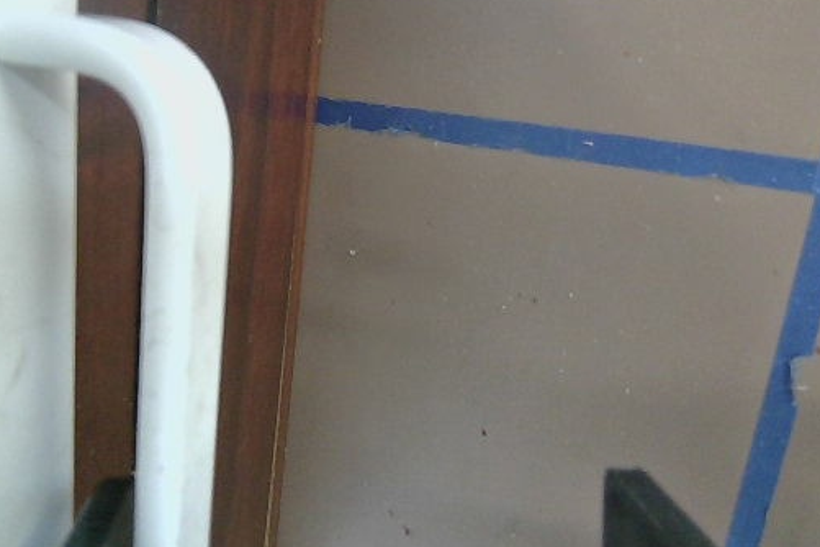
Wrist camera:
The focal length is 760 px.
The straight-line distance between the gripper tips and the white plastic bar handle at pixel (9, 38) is 11.3 centimetres.
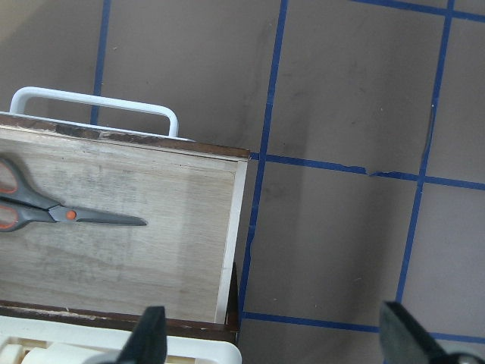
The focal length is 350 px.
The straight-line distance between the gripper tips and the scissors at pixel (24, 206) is 33.0 centimetres.
